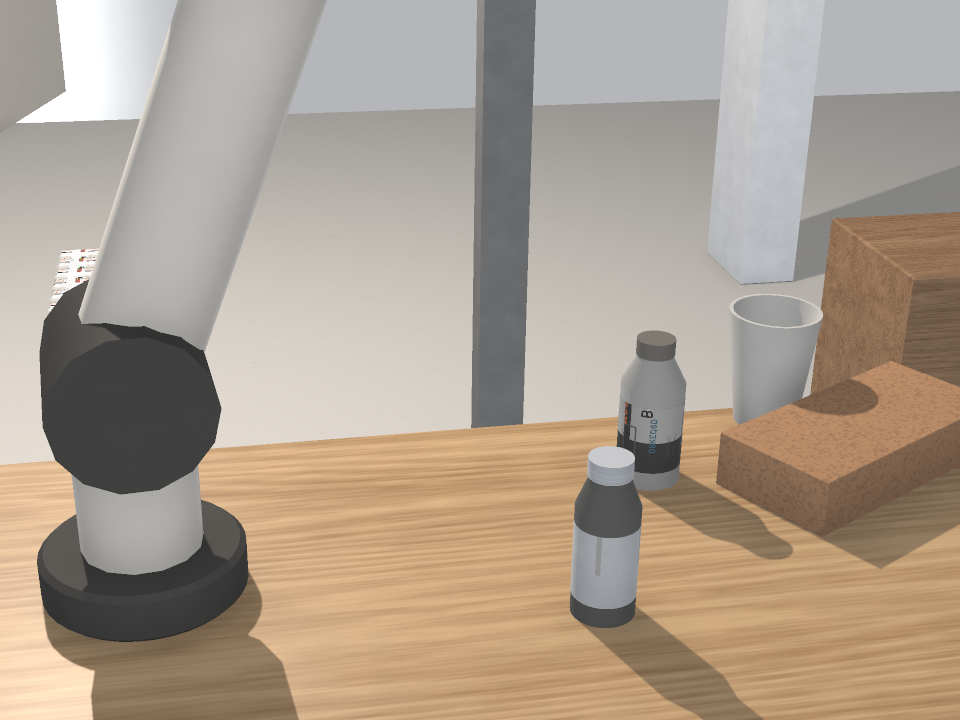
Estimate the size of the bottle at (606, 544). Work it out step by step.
Actual span ~ 12.2 cm
Endpoints: (601, 627), (612, 446)
Apparent span = sqrt((612 - 601)**2 + (627 - 446)**2) = 181 px
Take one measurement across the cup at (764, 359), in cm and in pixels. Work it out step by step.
Actual span ~ 6.5 cm
Endpoints: (731, 359), (811, 359)
Apparent span = 811 - 731 = 80 px
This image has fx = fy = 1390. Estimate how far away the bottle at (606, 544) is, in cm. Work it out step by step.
Depth = focal length * actual span / apparent span = 1390 * 12.2 / 181 = 93.7 cm
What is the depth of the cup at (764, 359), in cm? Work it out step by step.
Depth = focal length * actual span / apparent span = 1390 * 6.5 / 80 = 112.9 cm
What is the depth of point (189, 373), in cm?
84.2
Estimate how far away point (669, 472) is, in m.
1.09
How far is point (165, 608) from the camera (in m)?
0.89
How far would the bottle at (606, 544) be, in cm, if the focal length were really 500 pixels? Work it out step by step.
Depth = focal length * actual span / apparent span = 500 * 12.2 / 181 = 33.7 cm
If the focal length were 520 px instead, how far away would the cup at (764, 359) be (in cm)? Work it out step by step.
Depth = focal length * actual span / apparent span = 520 * 6.5 / 80 = 42.2 cm
